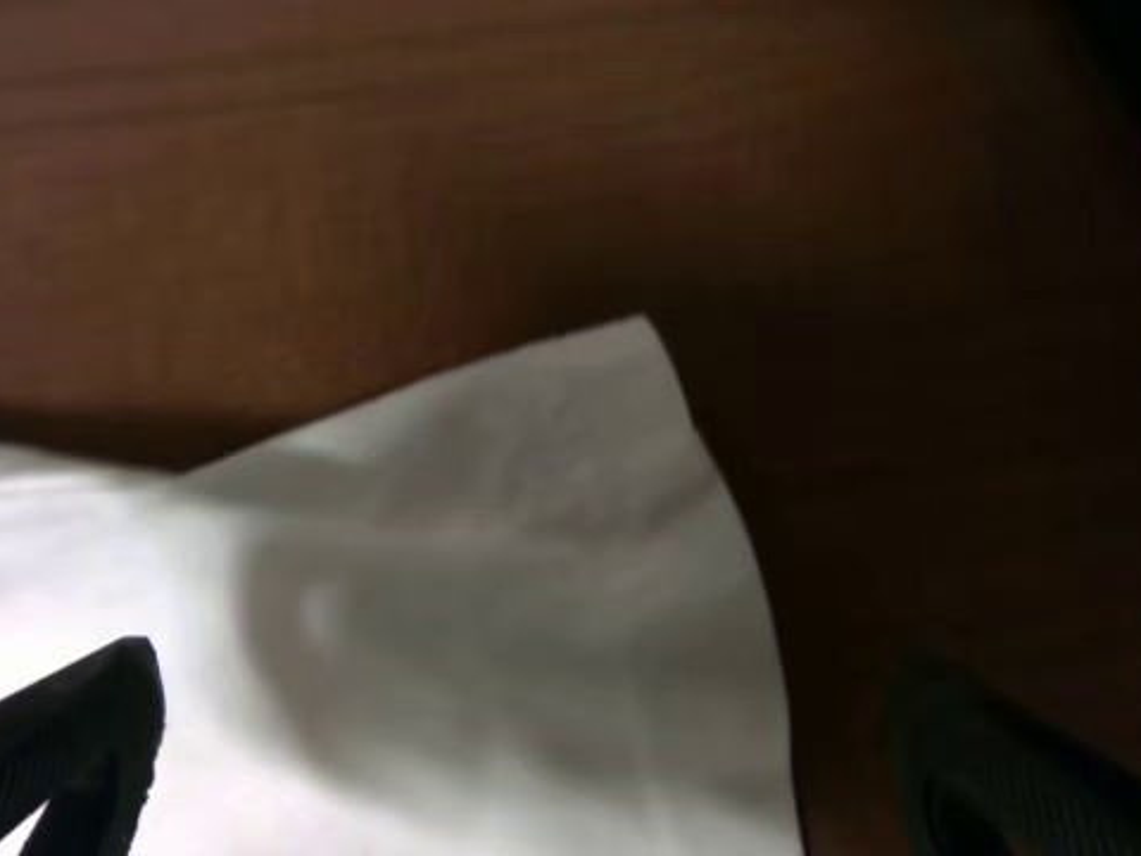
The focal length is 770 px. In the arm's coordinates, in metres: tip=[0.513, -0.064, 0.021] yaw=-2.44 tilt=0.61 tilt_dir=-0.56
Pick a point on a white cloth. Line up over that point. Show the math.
White cloth: at (440, 593)
Going straight down, the gripper lands at: (555, 672)
Offset right in the image ≈ -0.019 m
Offset up in the image ≈ 0.012 m
Image right, in the arm's axes = (cos(yaw), sin(yaw)) = (cos(-2.44), sin(-2.44)) = (-0.764, -0.645)
Image up, in the arm's axes = (-sin(yaw), cos(yaw)) = (0.645, -0.764)
Move = offset right × image right + offset up × image up = -0.019 × (-0.764, -0.645) + 0.012 × (0.645, -0.764) = (0.022, 0.003) m
New position = tip + move = (0.513, -0.064) + (0.022, 0.003) = (0.535, -0.061) m
Length of the move = √(0.022² + 0.003²) = 0.022 m
Already lined up (within 0.02 m)? 0.022 ≥ 0.02, so no
